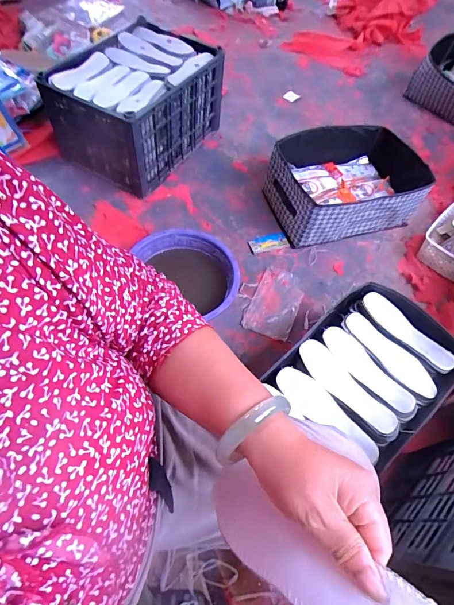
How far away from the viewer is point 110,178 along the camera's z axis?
4.254ft

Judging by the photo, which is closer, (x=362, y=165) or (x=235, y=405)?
(x=235, y=405)

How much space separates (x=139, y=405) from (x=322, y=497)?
0.158 metres

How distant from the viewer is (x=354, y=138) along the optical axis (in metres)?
1.191

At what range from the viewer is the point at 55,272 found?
24.4 centimetres

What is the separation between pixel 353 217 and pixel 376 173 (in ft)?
1.022

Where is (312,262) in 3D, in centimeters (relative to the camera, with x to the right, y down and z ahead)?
(25.9, -12.1, 110.3)

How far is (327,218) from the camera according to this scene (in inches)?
39.64

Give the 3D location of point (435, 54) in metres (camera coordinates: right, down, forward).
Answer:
(0.793, -0.941, 1.387)

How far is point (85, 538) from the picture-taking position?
24.3 cm

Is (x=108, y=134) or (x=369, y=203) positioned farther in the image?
(x=108, y=134)

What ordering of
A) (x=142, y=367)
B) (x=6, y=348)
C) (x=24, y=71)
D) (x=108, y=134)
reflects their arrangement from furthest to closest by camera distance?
(x=24, y=71) → (x=108, y=134) → (x=142, y=367) → (x=6, y=348)

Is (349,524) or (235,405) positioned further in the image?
(235,405)

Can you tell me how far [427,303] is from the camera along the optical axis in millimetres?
1069

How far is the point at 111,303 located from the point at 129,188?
3.460ft

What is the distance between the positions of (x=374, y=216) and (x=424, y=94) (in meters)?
0.834

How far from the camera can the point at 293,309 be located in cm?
99.3

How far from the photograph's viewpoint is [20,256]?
0.734 feet

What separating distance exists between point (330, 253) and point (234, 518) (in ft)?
2.945

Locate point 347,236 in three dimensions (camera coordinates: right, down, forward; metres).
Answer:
(0.378, -0.206, 1.143)

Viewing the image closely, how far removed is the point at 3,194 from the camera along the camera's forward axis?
0.215m

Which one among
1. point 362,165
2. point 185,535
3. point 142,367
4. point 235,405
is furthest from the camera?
point 362,165

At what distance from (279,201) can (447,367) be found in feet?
2.167
